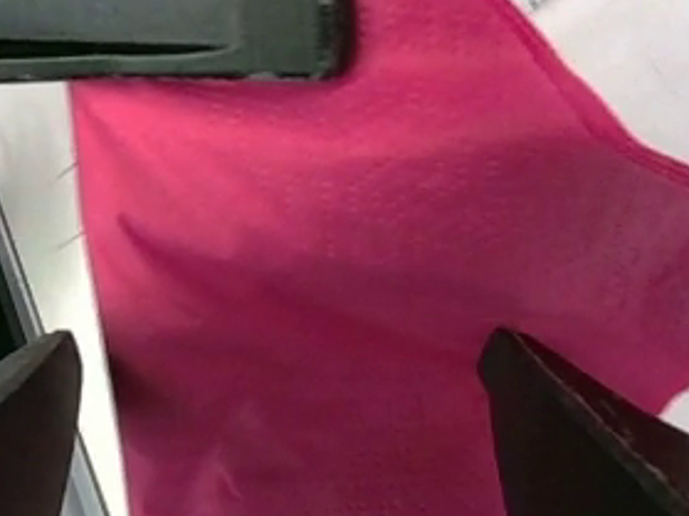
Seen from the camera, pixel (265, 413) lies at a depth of 5.4 in.
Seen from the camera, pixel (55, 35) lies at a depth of 4.9 in.
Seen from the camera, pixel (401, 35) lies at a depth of 4.4 in.
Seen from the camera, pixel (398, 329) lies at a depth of 5.1 in.
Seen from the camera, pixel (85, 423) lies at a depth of 19.8 in.
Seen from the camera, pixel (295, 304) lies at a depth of 5.1 in.
